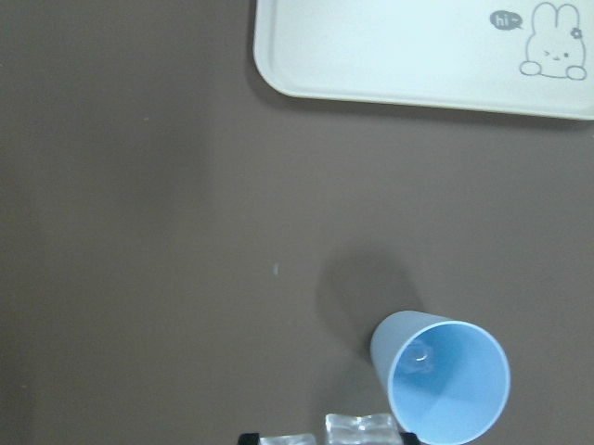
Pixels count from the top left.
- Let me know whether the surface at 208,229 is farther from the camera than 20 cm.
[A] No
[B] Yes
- B
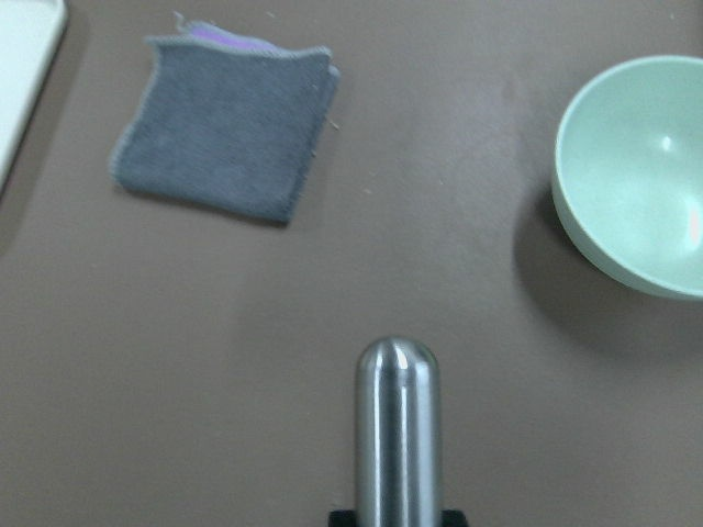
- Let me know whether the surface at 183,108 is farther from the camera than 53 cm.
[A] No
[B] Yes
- A
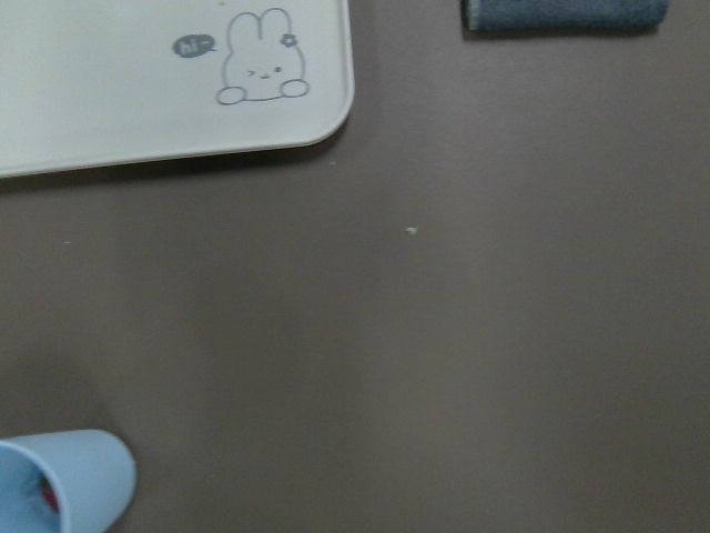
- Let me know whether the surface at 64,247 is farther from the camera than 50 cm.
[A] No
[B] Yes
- A
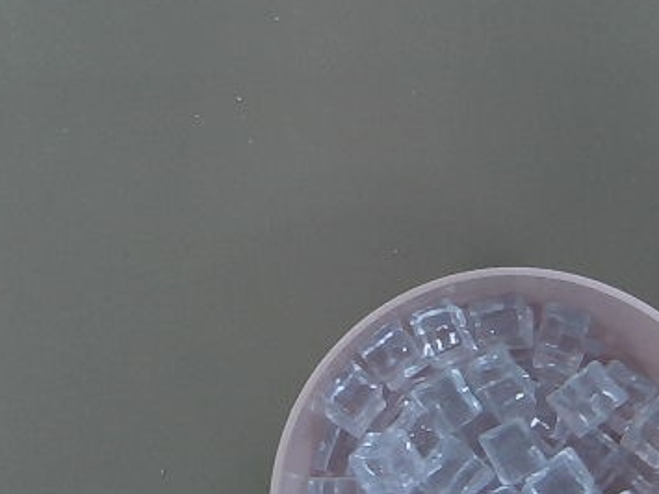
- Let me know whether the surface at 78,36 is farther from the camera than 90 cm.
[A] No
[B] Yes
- A
